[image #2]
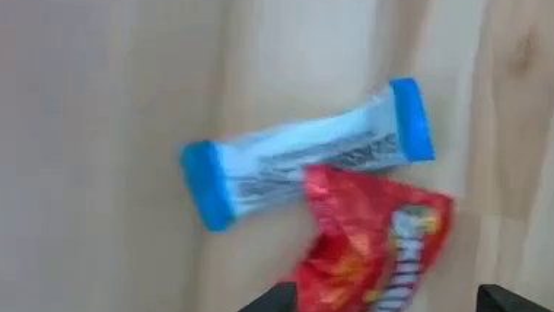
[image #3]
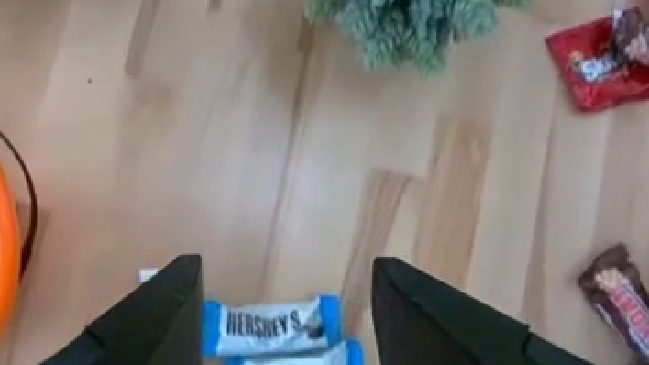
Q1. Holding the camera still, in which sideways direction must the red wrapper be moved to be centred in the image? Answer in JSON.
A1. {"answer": "left"}

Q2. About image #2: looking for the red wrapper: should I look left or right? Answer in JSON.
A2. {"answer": "right"}

